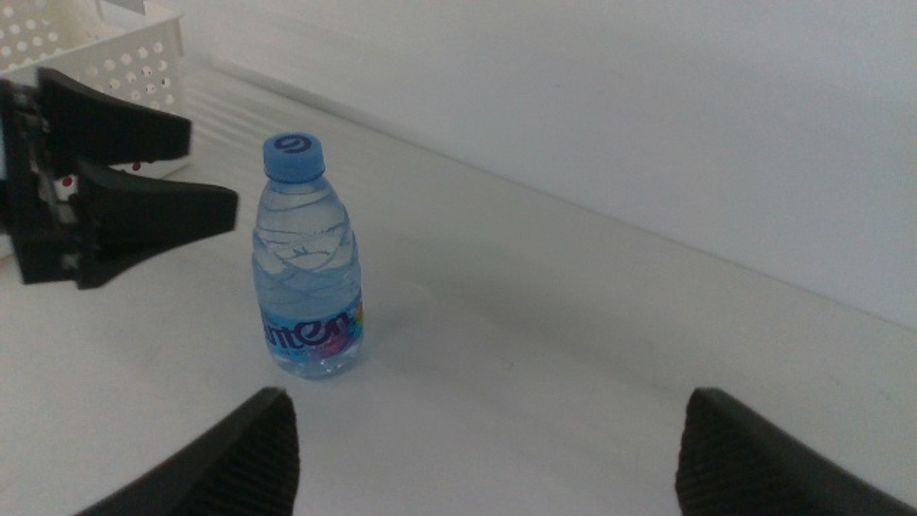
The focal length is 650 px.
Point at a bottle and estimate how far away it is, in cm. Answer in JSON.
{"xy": [308, 273], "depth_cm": 38.0}
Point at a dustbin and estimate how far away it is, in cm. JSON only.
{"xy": [108, 50], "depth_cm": 50.3}
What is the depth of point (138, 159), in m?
0.357
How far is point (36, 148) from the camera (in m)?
0.275
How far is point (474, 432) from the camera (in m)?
0.411
